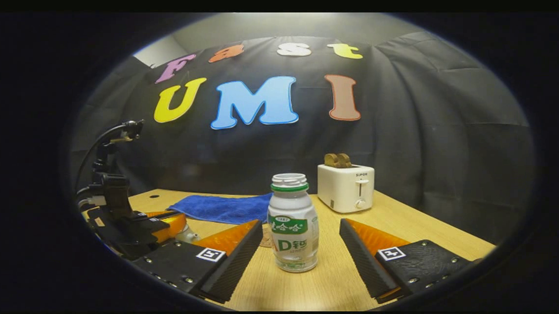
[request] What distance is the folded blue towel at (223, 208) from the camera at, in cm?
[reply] 36.6 cm
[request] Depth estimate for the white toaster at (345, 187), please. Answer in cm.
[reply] 36.4 cm
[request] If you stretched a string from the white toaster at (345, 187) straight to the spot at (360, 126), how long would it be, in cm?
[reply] 35.2 cm
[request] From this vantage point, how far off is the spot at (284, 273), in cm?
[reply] 15.0 cm
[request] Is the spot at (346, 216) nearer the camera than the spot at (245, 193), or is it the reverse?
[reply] The spot at (346, 216)
